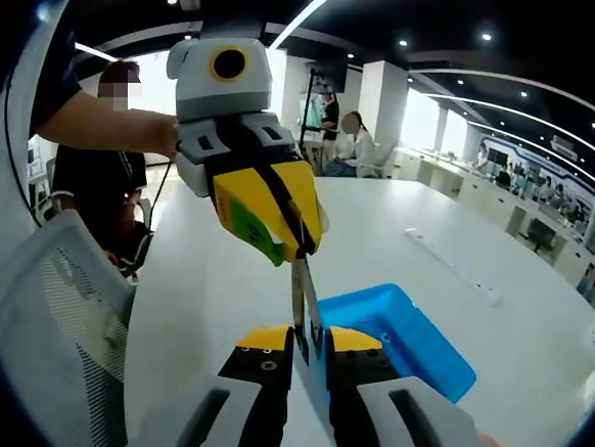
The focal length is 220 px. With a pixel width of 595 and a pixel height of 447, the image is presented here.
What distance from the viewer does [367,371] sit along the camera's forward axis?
63 millimetres

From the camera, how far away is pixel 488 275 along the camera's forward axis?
335mm

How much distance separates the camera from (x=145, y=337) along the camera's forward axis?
184 mm

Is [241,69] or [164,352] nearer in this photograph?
[241,69]

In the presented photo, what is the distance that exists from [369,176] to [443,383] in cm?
226.7

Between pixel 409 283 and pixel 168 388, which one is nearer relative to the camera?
pixel 168 388

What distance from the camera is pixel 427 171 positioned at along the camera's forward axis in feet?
8.732

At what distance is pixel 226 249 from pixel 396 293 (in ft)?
0.926

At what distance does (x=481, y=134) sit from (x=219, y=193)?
22.465ft

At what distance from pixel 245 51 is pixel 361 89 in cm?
458.3

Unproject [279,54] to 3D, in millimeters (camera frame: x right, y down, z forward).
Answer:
(-410, -3323, 3294)

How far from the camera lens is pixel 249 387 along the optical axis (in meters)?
0.053

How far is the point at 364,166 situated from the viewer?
215.7 centimetres

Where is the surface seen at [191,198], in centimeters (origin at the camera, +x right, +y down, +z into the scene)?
(-29.9, -7.0, 55.6)

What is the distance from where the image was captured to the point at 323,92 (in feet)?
5.545

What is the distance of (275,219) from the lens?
0.299 feet

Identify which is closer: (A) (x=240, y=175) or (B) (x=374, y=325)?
(A) (x=240, y=175)
